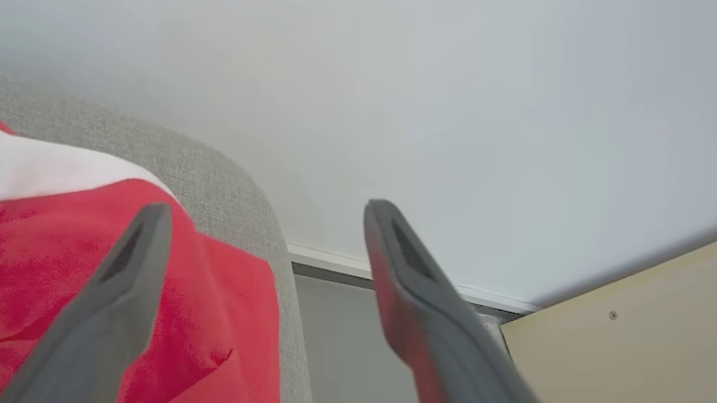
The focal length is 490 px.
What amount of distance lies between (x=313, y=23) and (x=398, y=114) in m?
0.13

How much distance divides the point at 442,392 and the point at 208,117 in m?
0.41

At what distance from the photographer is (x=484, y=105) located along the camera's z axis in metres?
0.48

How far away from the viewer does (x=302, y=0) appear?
1.199 ft

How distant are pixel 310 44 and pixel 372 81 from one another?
0.228 feet

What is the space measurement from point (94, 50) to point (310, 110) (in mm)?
191

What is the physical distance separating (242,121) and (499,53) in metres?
0.23

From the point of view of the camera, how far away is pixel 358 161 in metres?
0.52

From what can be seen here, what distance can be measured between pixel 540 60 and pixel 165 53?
0.32 m

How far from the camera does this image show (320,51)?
40.5cm

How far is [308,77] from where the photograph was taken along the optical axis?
1.393ft

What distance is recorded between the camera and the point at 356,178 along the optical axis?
53.7 cm

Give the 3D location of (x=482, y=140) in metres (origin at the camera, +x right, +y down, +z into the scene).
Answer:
(0.124, -0.063, 0.522)

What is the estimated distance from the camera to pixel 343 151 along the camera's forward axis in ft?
1.65

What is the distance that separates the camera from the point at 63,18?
0.34 meters

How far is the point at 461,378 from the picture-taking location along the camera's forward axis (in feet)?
0.23

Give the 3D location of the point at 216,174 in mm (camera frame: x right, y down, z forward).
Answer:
(-92, -18, 308)

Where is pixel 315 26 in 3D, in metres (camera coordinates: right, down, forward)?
(-0.034, -0.139, 0.385)
